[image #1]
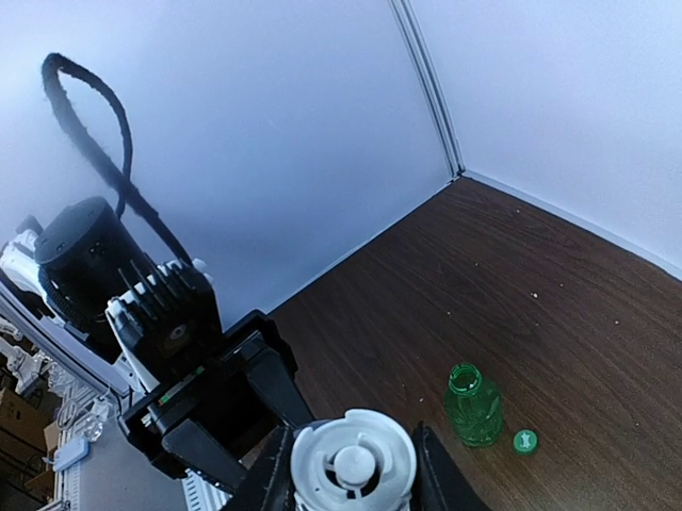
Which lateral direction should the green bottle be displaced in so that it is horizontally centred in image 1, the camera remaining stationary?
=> Left
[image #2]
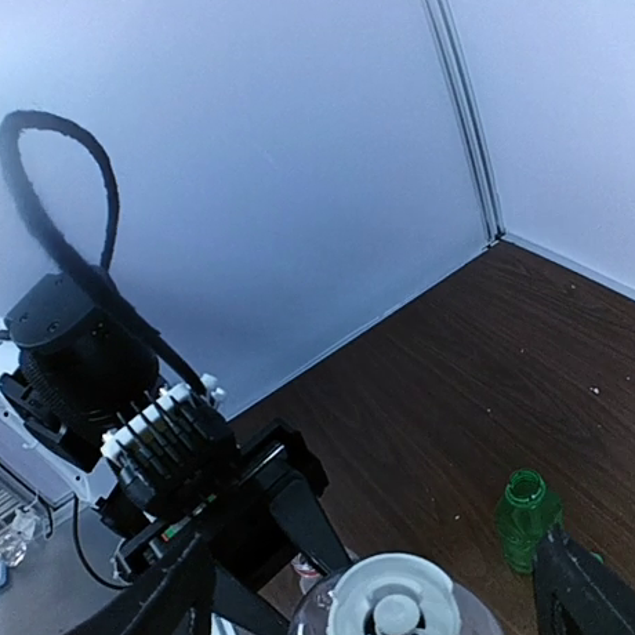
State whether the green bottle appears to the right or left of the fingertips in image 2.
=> Right
